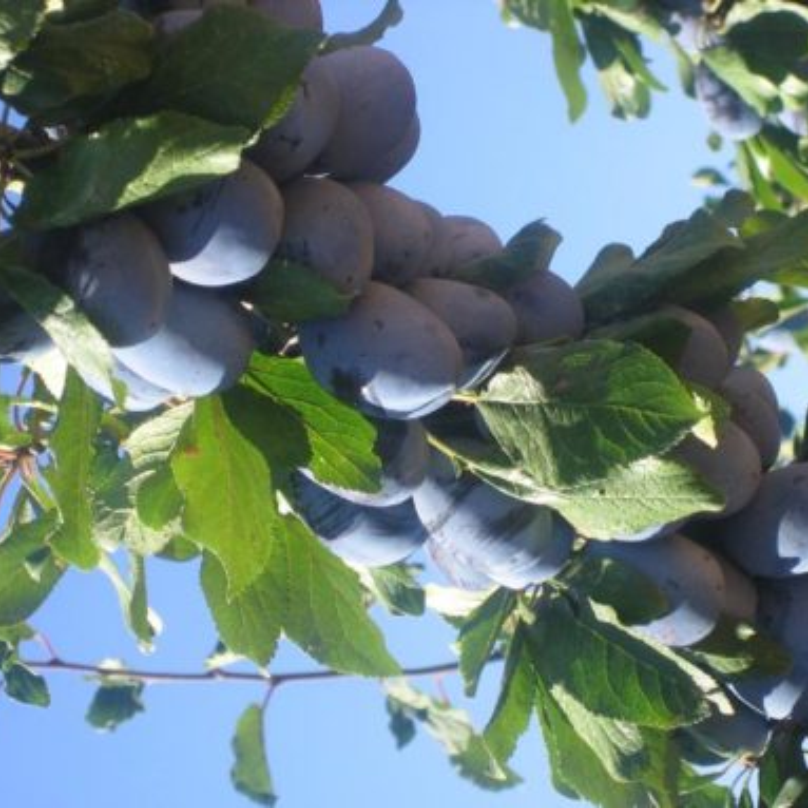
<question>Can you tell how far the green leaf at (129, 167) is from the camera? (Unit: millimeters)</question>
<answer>about 526 mm</answer>
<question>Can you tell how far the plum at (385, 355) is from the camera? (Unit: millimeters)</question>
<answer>about 571 mm</answer>
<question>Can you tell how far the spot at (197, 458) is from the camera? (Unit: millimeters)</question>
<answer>about 593 mm</answer>
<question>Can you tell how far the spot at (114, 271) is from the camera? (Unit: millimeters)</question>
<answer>about 528 mm</answer>
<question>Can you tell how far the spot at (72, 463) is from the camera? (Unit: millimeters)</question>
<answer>about 580 mm</answer>
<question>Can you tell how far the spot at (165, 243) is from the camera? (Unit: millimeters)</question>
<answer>about 548 mm</answer>
